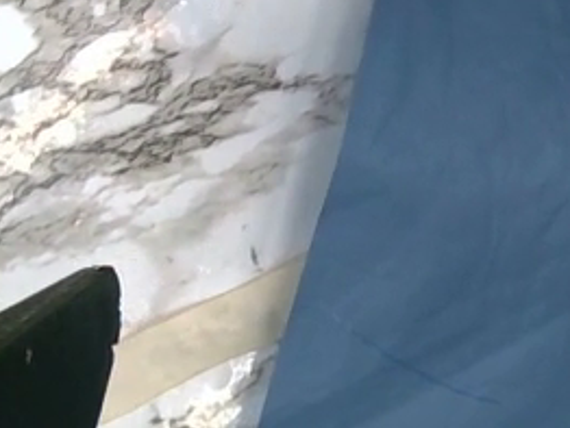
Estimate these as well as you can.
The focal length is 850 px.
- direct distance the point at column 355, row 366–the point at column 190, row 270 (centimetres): 6.9
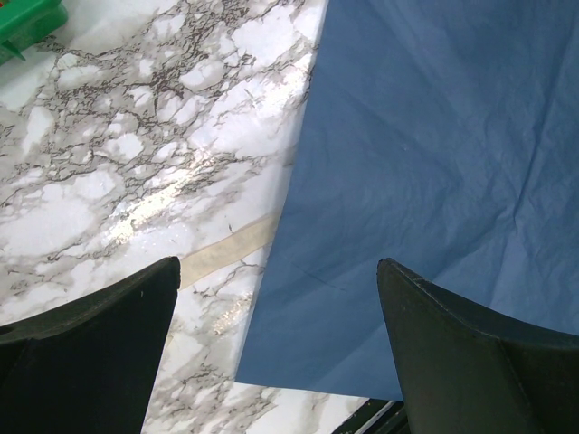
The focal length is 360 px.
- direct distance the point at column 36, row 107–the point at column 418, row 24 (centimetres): 35.4
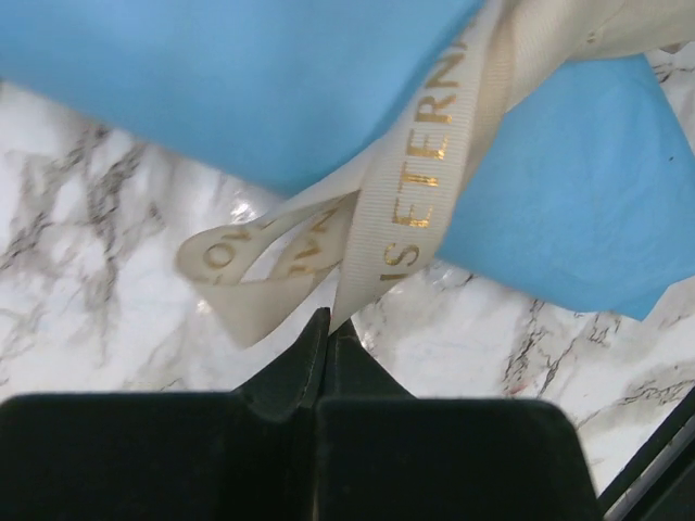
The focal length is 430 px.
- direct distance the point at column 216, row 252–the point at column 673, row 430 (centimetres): 26.7
